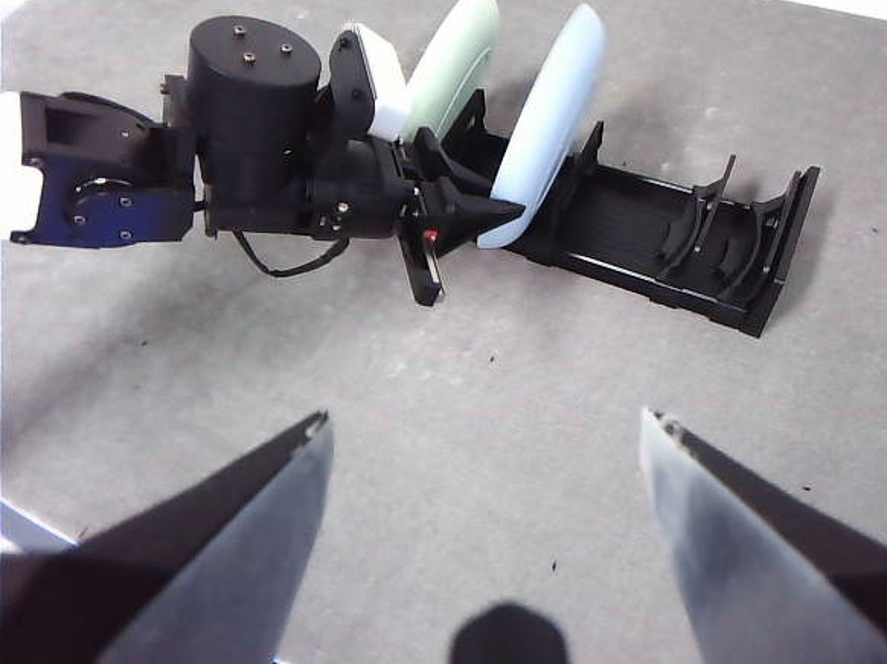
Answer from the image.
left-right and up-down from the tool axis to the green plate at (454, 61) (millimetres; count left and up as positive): (+32, +51)
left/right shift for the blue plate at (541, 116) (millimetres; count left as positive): -28
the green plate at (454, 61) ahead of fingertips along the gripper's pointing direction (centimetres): 41.6
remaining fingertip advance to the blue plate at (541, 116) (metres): 0.343
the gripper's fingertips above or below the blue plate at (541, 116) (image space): below
